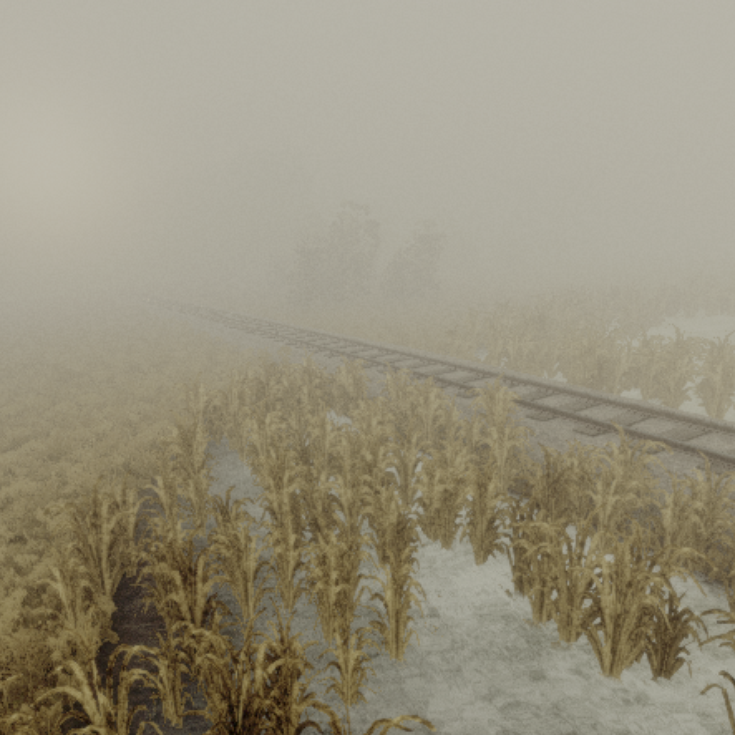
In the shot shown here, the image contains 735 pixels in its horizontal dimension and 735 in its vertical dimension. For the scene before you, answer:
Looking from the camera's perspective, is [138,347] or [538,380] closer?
[538,380]

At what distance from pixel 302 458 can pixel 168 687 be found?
5.48 meters

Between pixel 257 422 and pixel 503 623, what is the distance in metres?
5.91

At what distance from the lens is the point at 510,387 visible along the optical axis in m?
15.6

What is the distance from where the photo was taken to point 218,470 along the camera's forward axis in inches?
481

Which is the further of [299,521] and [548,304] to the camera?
[548,304]

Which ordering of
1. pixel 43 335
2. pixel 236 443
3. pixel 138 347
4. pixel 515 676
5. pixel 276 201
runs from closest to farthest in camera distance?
1. pixel 515 676
2. pixel 236 443
3. pixel 138 347
4. pixel 43 335
5. pixel 276 201

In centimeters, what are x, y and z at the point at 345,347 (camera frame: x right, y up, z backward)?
(-100, 80, -2247)

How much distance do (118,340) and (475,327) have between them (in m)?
20.8

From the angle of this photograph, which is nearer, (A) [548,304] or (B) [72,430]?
(B) [72,430]

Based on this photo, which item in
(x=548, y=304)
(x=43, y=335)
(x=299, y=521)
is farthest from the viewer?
(x=43, y=335)

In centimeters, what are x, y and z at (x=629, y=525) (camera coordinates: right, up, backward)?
(396, -244, -858)

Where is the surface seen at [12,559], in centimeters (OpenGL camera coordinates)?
(-603, -327, -822)

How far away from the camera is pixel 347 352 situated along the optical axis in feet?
66.7

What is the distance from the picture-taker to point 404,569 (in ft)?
21.3

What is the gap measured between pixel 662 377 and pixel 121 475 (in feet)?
48.1

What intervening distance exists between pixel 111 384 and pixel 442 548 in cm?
1543

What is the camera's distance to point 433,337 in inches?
962

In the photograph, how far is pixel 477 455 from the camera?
454 inches

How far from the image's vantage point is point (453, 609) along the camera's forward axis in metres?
7.58
